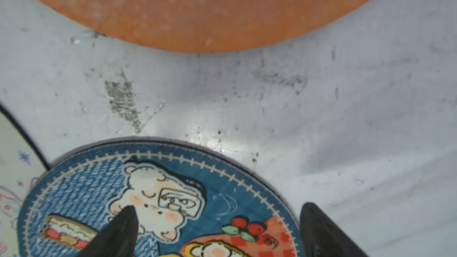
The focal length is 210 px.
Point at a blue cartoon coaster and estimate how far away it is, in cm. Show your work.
Pixel: (219, 232)
Edges: (20, 212), (290, 212)
Apparent span = 290 − 20 = 270 px
Real span ≈ 16.3 cm
Distance = focal length × real span / apparent span = 210 × 16.3 / 270 = 12.7 cm
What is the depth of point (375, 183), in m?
0.110
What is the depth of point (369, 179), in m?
0.110
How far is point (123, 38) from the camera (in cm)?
8.2
